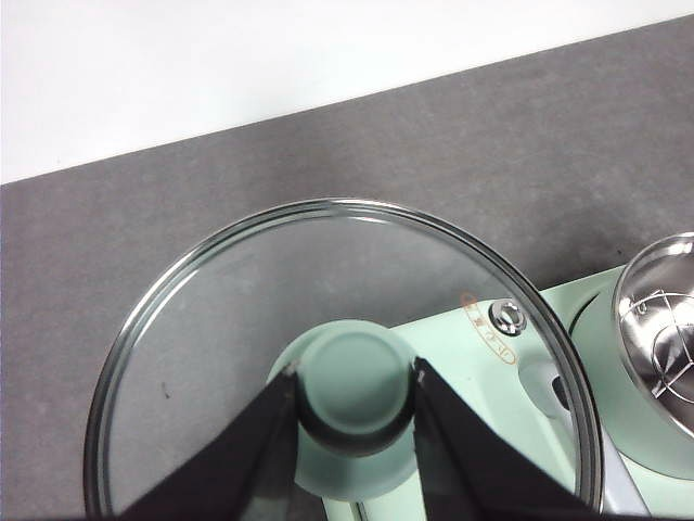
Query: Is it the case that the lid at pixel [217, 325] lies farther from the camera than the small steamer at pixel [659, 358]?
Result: No.
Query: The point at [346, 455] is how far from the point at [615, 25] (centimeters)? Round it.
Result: 71 cm.
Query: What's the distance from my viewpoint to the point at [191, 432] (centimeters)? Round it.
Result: 19 cm.
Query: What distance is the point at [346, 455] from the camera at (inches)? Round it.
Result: 4 in.
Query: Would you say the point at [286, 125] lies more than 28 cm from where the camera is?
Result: Yes.
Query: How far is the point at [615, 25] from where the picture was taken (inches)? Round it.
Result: 25 in.
